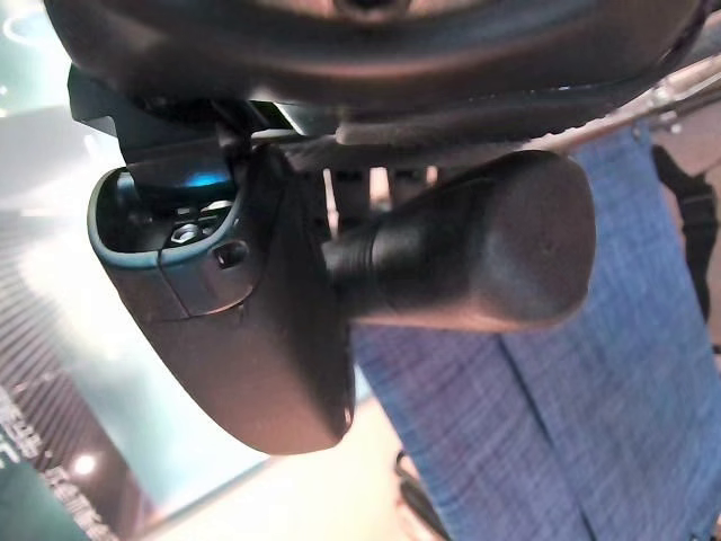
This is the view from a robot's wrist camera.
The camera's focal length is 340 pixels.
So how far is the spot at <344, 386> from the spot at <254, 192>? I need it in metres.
0.056 m
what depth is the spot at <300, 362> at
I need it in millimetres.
77 mm
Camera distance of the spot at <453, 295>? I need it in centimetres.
7.2 cm
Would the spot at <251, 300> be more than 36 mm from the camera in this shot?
Yes
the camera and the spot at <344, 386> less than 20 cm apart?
Yes
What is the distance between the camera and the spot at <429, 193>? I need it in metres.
0.081 m
